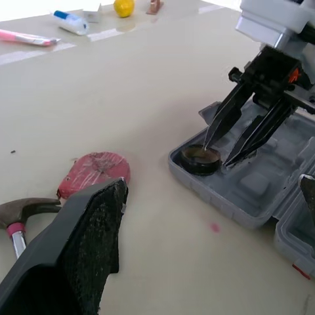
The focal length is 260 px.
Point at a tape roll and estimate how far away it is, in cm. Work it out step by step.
Position in the image: (201, 158)
Edges: (178, 160), (220, 160)
Size in the image = 220 - 178 = 42 px
Real size ≈ 4.3 cm
Depth = focal length × real size / size in the image = 260 × 4.3 / 42 = 26.6 cm
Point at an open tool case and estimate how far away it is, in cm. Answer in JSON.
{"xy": [261, 190], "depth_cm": 24.7}
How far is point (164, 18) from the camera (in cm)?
67.3
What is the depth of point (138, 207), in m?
0.23
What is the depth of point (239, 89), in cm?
24.7
